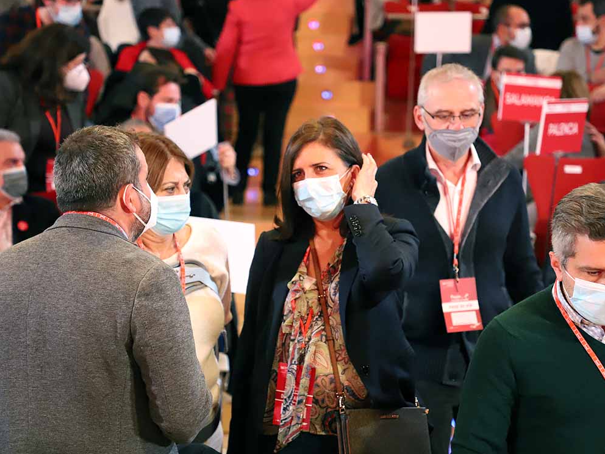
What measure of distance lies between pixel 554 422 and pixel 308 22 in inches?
639

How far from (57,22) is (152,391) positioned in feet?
24.4

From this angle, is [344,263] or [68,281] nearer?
[68,281]

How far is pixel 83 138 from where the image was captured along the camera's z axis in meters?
4.30

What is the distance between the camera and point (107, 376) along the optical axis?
13.5 ft

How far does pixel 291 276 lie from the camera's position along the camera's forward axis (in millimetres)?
5629

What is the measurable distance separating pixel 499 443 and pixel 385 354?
1.07 metres

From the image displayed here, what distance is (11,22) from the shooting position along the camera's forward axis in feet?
39.7

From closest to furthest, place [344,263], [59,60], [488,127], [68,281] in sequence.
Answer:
1. [68,281]
2. [344,263]
3. [59,60]
4. [488,127]

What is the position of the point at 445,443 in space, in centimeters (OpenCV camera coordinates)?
(48, 73, 620)

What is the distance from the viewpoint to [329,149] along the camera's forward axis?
572 centimetres

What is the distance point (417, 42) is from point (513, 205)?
6.61 m

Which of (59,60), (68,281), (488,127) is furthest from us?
(488,127)

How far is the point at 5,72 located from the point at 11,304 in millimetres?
6632

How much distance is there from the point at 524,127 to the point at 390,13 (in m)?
6.25

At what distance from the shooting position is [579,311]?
4346 millimetres

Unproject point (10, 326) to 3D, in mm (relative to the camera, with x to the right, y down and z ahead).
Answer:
(-652, 223, 4098)

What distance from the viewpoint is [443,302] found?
6300 millimetres

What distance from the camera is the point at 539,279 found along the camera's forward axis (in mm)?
6645

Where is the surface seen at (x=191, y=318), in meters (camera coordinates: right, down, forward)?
(-0.34, 0.28, 5.64)

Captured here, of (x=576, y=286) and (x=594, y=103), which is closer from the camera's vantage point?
(x=576, y=286)

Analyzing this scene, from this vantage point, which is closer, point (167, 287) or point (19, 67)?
point (167, 287)

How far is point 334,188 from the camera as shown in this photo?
18.5 feet
